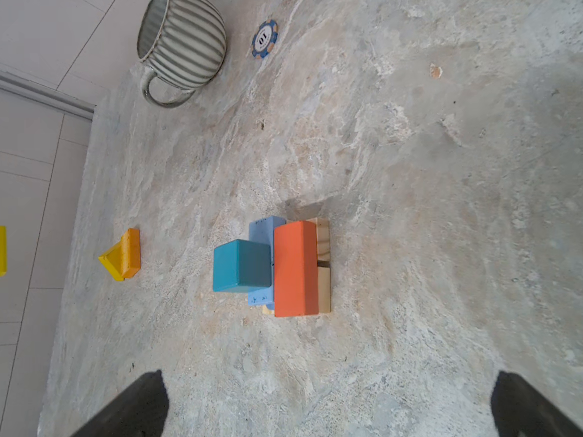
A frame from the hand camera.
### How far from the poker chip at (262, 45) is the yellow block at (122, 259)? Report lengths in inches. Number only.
12.9

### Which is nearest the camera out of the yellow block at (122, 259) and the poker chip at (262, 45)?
poker chip

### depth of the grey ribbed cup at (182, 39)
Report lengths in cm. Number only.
36.1

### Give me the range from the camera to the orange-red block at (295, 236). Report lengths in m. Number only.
0.235

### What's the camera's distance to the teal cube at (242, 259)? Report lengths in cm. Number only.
22.7

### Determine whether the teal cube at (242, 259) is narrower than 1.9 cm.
No.

